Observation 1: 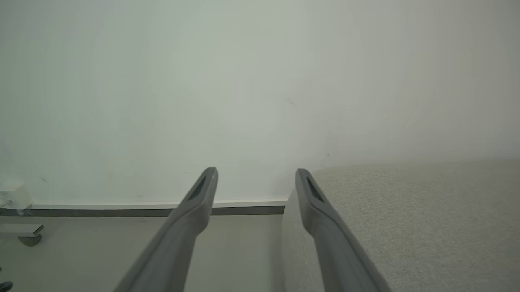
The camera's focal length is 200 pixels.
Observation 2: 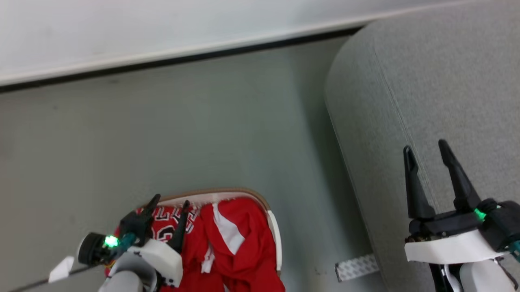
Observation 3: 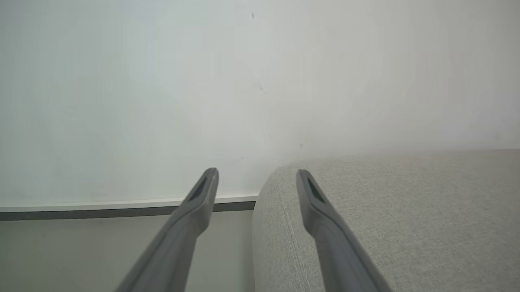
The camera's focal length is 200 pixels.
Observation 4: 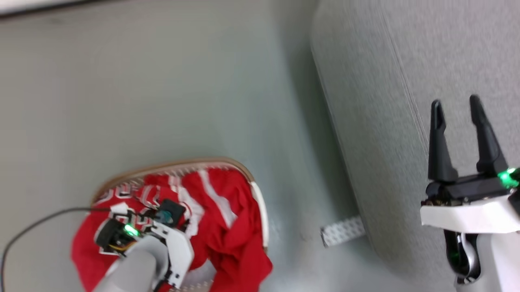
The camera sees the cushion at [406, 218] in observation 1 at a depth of 10.4 in.
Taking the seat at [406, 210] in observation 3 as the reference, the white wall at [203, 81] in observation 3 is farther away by 10.6 in.
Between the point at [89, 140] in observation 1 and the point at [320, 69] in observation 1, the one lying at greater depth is the point at [89, 140] in observation 1.
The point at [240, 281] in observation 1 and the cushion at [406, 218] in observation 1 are 18.4 in apart.
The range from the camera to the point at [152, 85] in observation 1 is 22.0 in.
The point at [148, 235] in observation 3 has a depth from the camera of 25.0 in.
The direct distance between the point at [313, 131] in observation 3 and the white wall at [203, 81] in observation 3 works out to 13.5 in.
